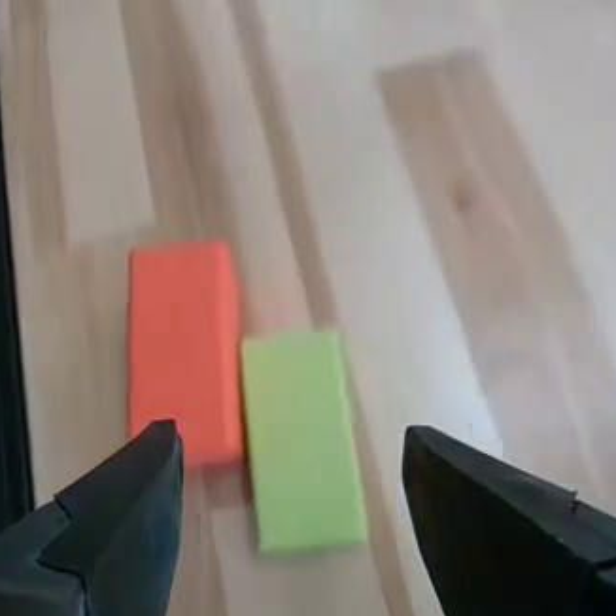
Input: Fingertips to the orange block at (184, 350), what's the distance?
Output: 0.065 meters.
